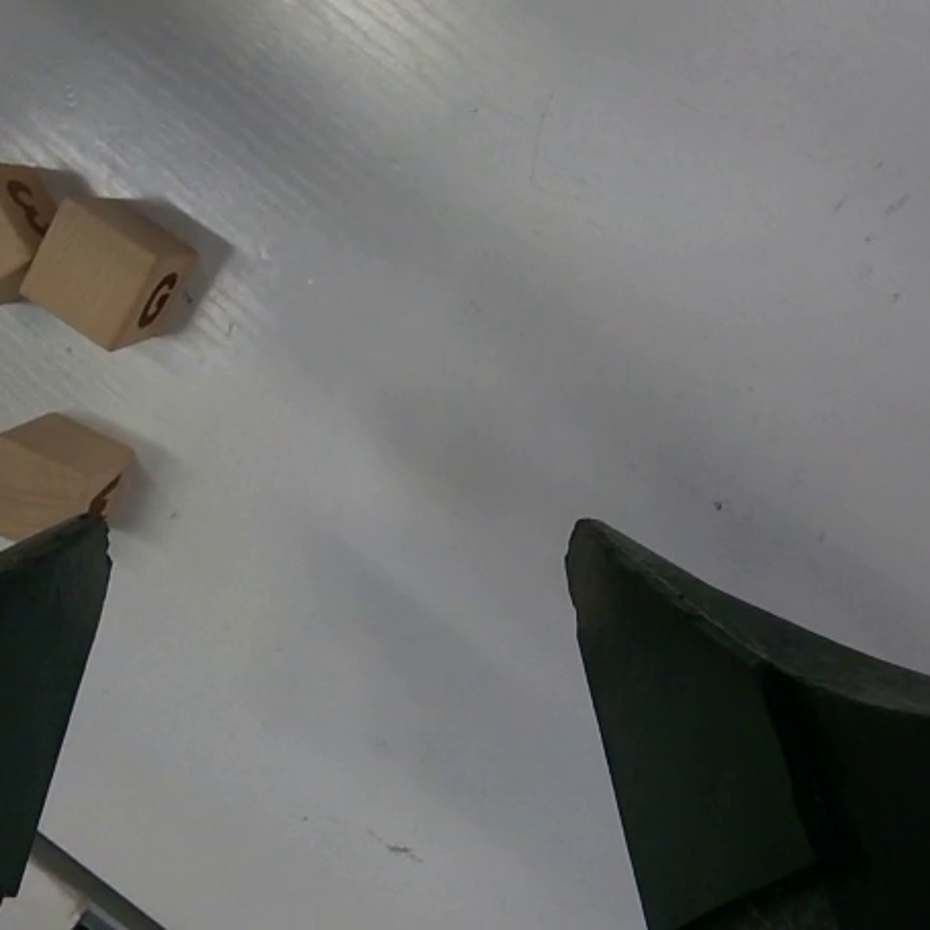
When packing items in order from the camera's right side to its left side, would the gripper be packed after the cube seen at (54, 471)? no
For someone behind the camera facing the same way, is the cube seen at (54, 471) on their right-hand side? no
